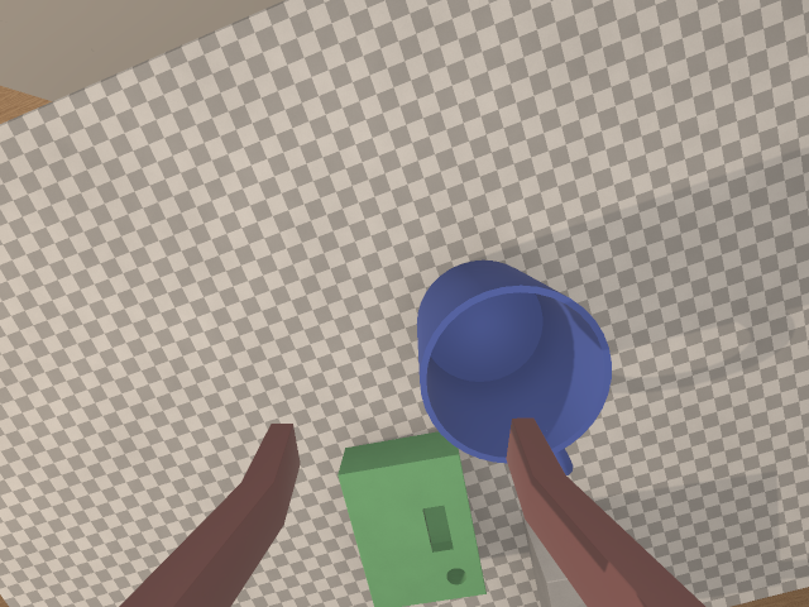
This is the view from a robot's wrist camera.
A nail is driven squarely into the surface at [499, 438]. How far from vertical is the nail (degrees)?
approximately 90 deg

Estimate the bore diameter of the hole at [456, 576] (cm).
approximately 1.4 cm

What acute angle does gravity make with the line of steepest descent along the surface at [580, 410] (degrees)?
approximately 0 deg

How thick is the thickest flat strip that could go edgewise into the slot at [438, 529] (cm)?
approximately 1.4 cm

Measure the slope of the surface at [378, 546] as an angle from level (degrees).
approximately 0 deg

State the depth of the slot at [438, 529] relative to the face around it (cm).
approximately 0.7 cm

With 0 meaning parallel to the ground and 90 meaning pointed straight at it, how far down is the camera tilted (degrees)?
approximately 77 deg

